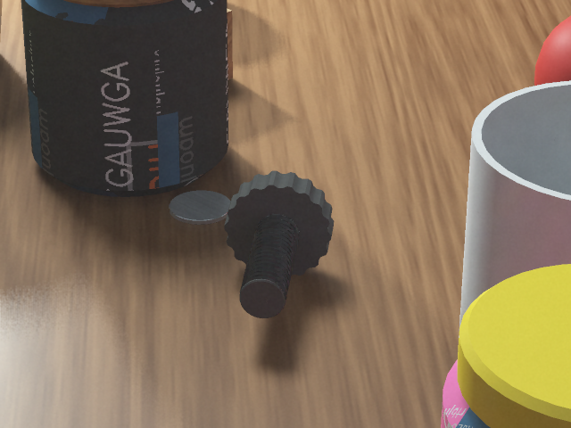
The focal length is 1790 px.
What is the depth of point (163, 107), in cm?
67.8
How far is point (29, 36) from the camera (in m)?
0.682
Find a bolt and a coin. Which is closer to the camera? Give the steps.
Bolt: pixel (277, 236), depth ≈ 62.1 cm
Coin: pixel (200, 207), depth ≈ 68.8 cm
Comparison: 62.1 < 68.8
Closer: bolt
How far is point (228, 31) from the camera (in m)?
0.783
